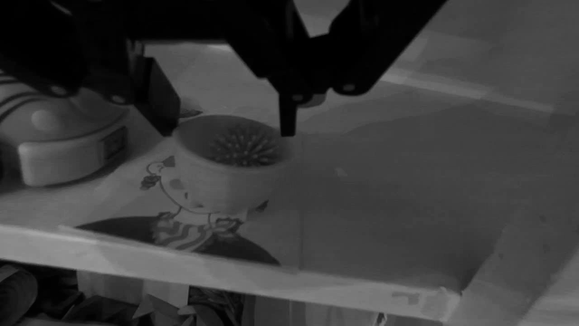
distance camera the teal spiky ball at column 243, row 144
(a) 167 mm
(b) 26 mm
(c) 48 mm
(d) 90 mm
(a)
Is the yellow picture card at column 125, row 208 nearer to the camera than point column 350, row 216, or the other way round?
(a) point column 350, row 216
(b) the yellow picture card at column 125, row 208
(b)
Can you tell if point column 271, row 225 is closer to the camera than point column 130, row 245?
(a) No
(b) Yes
(a)
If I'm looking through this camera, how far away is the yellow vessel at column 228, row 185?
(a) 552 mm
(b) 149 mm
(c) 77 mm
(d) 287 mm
(b)
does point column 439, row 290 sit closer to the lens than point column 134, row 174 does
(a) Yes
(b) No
(a)
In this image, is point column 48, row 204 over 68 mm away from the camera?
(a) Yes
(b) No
(a)
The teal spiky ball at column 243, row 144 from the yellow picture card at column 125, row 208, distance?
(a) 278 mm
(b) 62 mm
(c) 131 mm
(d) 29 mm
(b)
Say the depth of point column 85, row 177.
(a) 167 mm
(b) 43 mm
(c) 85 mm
(a)
